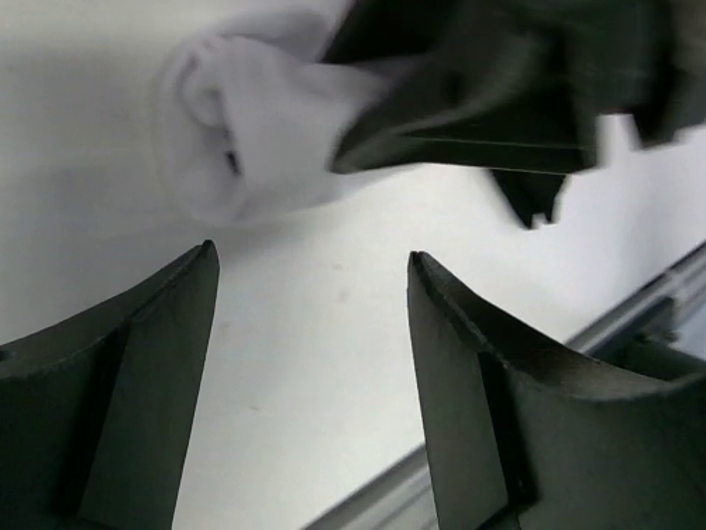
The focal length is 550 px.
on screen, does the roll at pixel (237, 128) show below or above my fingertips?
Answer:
Above.
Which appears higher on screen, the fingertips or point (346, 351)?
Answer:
The fingertips.
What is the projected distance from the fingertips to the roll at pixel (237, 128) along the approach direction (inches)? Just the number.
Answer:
1.1
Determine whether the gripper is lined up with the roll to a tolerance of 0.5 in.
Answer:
No.
